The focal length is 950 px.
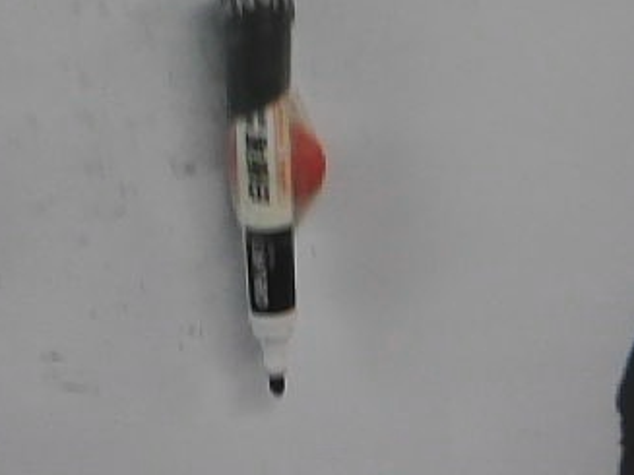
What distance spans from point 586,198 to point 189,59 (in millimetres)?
133

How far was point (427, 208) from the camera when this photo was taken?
0.31 metres

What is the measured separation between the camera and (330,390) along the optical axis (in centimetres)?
32.2

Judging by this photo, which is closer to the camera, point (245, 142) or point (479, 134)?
point (245, 142)

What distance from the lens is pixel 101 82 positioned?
0.29m

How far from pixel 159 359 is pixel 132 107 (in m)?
0.09

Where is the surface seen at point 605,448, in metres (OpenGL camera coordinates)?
(0.097, -0.071, -0.330)

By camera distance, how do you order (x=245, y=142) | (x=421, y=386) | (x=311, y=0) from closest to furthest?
1. (x=245, y=142)
2. (x=311, y=0)
3. (x=421, y=386)

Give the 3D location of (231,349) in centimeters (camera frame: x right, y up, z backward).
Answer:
(-2.8, -3.7, -31.8)

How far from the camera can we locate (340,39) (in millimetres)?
289

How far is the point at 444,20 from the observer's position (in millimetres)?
288

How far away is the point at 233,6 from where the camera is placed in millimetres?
253

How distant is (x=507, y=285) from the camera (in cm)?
31.2

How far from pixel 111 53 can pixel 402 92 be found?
0.299 feet

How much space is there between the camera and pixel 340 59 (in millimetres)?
291

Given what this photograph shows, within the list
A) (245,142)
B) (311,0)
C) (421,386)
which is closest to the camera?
(245,142)

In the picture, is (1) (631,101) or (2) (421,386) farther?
(2) (421,386)

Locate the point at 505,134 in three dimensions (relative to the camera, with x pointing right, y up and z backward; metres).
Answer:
(0.059, 0.032, -0.299)

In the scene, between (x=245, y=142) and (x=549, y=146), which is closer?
(x=245, y=142)

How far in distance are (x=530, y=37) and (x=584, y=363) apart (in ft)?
0.36

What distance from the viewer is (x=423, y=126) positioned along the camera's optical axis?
0.30 meters

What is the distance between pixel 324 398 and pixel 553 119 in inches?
4.64

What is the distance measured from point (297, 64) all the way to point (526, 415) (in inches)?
5.52
